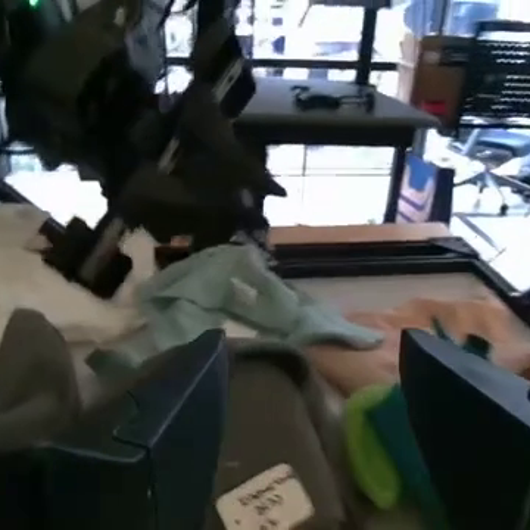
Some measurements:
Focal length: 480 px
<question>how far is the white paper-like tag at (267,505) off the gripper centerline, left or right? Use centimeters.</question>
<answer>Left 1.4 cm</answer>
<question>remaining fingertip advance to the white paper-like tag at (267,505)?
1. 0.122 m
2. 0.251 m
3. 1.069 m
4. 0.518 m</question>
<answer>1</answer>
